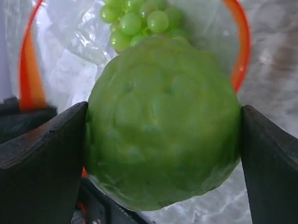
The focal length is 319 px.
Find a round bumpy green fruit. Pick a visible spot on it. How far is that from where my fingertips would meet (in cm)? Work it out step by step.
Where the fingertips would meet: pixel (163, 111), depth ≈ 14.9 cm
Round bumpy green fruit: pixel (161, 121), depth ≈ 11.1 cm
Ahead = object depth - fingertip depth = 11.1 - 14.9 = -3.8 cm
Right of the fingertips ≈ 0.1 cm
Down from the fingertips ≈ -0.1 cm
Total distance = √(ahead² + right² + down²) = √((-3.8)² + 0.1² + (-0.1)²) = 3.8 cm
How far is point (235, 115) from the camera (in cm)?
12.8
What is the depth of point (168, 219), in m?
0.37
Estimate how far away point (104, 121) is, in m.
0.12
